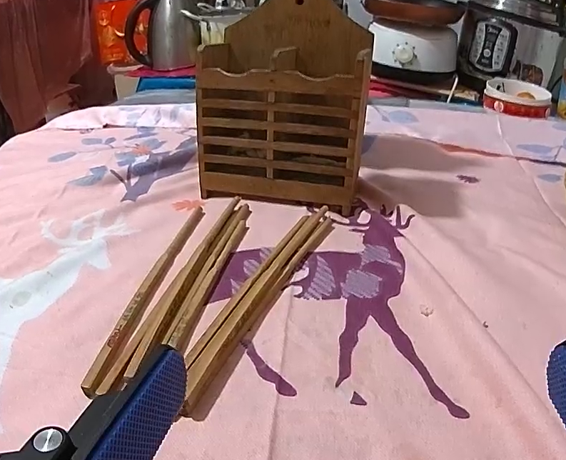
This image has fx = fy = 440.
point (170, 318) vs point (80, 179) nearer: point (170, 318)
measured distance point (274, 8) to point (80, 179) (meters): 0.256
viewer distance to point (287, 141) (meters): 0.364
distance from camera to point (274, 8) (meters): 0.372
camera range to point (279, 339) (meters): 0.239
d(point (375, 355), point (410, 206)) (meters): 0.186
